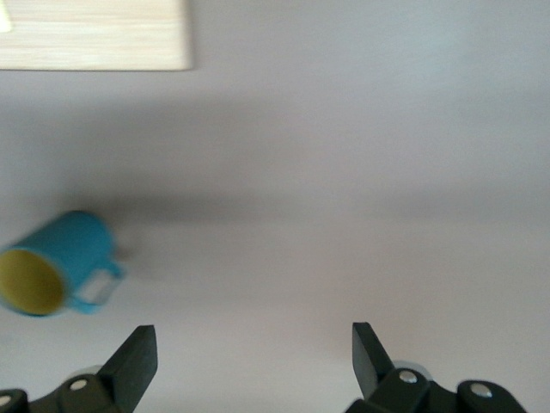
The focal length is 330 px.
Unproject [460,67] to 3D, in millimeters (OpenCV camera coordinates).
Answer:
(180, -138, 323)

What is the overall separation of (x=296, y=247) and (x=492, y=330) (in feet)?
0.940

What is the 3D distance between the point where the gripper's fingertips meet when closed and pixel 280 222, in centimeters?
22.8

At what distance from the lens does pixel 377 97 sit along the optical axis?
0.335 meters

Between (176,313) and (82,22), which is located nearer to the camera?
(82,22)

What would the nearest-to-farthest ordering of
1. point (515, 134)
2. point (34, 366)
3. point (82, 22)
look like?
point (82, 22)
point (515, 134)
point (34, 366)

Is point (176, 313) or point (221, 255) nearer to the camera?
point (221, 255)

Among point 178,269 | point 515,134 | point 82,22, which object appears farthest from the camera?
point 178,269

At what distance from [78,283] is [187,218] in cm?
12.8

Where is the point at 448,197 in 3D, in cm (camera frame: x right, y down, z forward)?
(19.1, -1.2, 37.0)

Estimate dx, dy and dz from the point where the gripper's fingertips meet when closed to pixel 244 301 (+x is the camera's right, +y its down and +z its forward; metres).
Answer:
(-0.031, 0.060, 0.263)

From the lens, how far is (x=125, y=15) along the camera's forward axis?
308mm

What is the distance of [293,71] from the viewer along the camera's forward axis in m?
0.329

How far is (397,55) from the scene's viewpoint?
0.321 metres

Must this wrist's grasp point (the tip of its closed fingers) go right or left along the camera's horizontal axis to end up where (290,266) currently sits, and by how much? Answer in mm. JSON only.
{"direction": "right", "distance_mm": 26}

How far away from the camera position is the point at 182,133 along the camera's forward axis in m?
0.354

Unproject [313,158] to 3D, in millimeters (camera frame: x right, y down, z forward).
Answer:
(39, -53, 359)

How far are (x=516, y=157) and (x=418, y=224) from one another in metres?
0.122

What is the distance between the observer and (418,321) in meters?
0.431

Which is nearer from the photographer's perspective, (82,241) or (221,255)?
(82,241)

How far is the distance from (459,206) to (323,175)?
15.9 centimetres

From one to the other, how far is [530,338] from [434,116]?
0.332 meters

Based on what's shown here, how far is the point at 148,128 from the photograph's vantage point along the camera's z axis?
35.3 cm

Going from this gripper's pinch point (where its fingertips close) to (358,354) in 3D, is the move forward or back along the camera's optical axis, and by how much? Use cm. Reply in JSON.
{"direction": "back", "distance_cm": 2.7}

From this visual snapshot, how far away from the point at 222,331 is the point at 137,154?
0.252 metres

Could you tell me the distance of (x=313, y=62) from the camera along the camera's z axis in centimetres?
32.6

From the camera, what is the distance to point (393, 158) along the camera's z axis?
35.7cm
